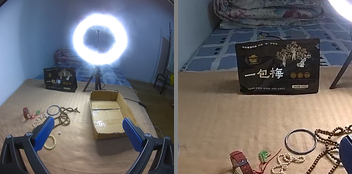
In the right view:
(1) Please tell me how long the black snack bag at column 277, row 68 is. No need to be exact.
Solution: 0.24 m.
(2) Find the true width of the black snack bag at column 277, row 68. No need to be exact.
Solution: 0.16 m.
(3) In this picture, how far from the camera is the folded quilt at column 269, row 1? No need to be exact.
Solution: 1.16 m.
